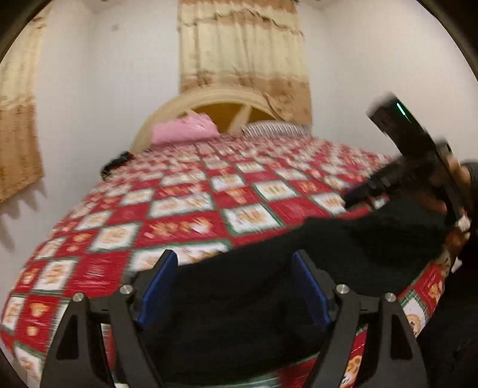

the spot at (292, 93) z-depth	1.69 metres
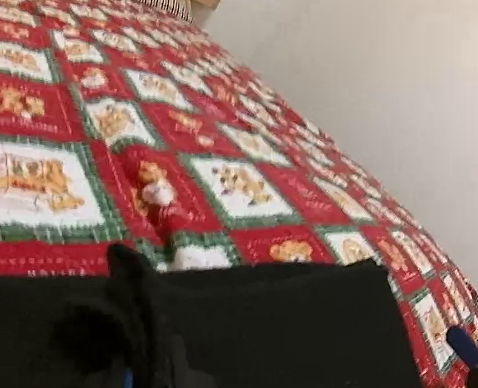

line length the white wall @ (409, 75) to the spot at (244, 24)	1.07 metres
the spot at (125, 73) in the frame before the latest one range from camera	1.29 metres
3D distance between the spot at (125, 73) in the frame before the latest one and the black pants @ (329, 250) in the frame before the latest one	2.18 metres
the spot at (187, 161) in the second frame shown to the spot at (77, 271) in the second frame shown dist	0.16 metres
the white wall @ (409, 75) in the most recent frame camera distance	1.40 metres
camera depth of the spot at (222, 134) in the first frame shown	1.74 metres
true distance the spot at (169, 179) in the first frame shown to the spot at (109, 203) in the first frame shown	0.21 metres
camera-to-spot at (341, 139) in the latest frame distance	1.64 metres
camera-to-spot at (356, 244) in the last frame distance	0.33 metres
